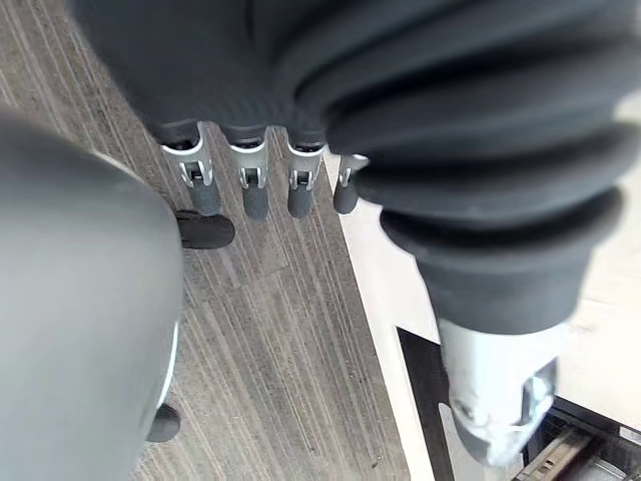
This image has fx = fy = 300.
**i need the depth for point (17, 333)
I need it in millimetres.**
89

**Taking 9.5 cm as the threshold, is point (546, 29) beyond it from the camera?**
no

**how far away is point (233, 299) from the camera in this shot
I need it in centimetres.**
62

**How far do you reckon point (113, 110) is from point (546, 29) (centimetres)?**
59

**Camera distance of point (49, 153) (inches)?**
5

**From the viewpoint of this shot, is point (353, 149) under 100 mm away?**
yes

